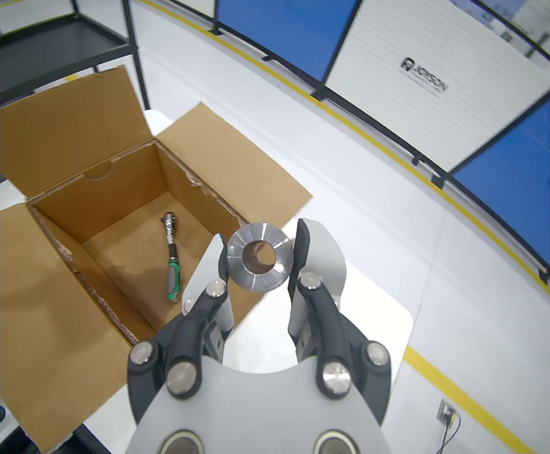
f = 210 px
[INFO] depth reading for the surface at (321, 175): 164 centimetres.
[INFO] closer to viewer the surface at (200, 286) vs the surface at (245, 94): The surface at (200, 286).
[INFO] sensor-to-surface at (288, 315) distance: 45 centimetres.
